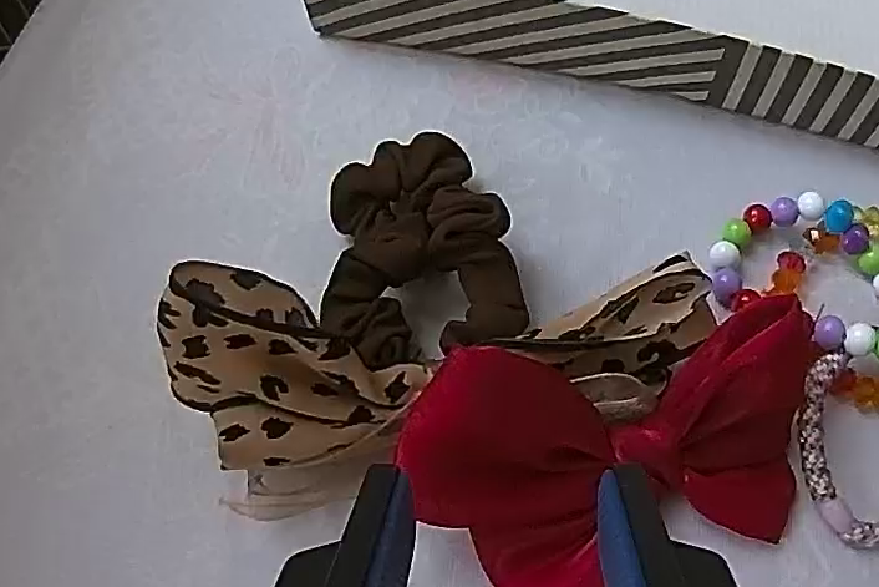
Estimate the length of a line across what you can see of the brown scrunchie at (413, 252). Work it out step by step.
Actual size ≈ 4.9 cm
Edges: (336, 265), (508, 230)
Size in pixels = √((508 - 336)² + (265 - 230)²) = 176 px
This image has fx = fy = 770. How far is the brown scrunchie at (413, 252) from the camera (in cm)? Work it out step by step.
Depth = focal length × actual size / size in pixels = 770 × 4.9 / 176 = 21.4 cm
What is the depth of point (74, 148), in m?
0.246
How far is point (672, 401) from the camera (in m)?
0.186
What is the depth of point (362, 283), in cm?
20.7
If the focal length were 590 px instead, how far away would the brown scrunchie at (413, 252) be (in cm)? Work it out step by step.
Depth = focal length × actual size / size in pixels = 590 × 4.9 / 176 = 16.4 cm
